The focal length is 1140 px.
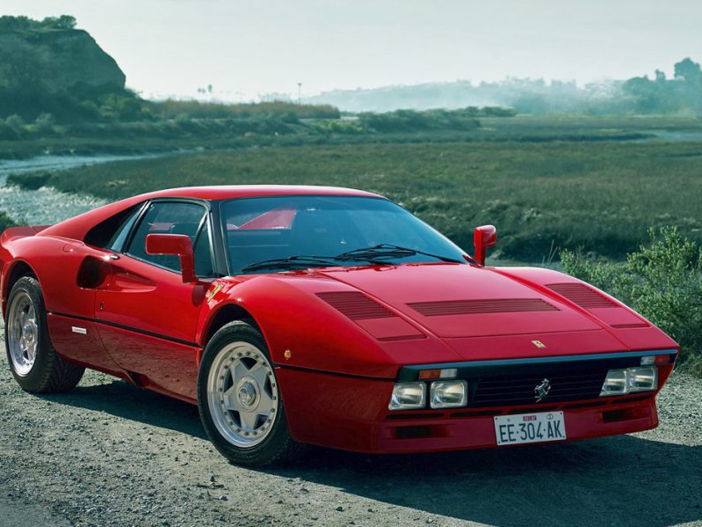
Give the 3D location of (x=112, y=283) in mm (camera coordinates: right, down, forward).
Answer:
(-1369, 116, 6497)

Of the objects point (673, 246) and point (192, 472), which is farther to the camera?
point (673, 246)

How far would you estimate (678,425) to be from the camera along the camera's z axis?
6.55 meters

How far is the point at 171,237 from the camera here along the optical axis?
18.8 ft

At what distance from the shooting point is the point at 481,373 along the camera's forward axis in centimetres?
480

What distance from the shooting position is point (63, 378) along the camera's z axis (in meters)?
7.09

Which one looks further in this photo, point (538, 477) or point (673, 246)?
point (673, 246)

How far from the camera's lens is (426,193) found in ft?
122

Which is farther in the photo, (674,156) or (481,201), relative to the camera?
(674,156)

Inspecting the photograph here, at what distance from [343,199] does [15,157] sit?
60.4 m

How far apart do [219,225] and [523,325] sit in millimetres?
1793

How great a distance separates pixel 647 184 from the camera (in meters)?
38.2

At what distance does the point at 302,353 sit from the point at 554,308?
4.22ft

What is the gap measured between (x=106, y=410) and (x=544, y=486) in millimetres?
2843

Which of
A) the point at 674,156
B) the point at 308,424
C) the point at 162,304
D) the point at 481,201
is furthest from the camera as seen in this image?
the point at 674,156

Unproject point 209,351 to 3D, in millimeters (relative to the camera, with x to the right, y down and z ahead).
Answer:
(-684, 425, 5493)

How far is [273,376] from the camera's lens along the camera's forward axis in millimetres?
5186

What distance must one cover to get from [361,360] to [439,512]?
701 mm

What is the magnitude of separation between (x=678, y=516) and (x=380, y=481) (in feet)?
4.23

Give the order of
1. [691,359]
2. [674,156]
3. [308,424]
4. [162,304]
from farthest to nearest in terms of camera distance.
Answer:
[674,156], [691,359], [162,304], [308,424]

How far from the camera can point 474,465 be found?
5429 millimetres

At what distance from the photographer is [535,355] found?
4.92m

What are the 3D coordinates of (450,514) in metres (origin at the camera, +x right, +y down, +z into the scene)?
(0.40, 1.01, 4.60)
